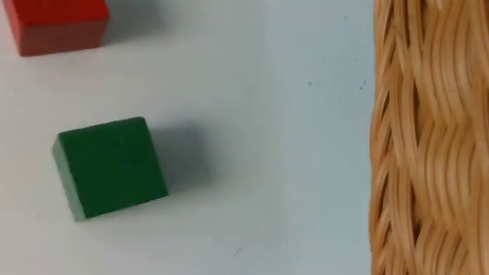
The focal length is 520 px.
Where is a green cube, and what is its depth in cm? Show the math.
Pixel: (107, 162)
Opposite edges: (61, 179), (155, 153)
Span in pixels = sqrt((155 - 61)^2 + (179 - 153)^2) = 98 px
Actual span ≈ 5.9 cm
Distance from the camera = focal length * actual span / span in pixels = 520 * 5.9 / 98 = 31.3 cm
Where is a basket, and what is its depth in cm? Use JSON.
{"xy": [447, 137], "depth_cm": 9.6}
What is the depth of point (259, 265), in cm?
38.0
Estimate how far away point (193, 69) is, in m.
0.383
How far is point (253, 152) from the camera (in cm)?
39.3
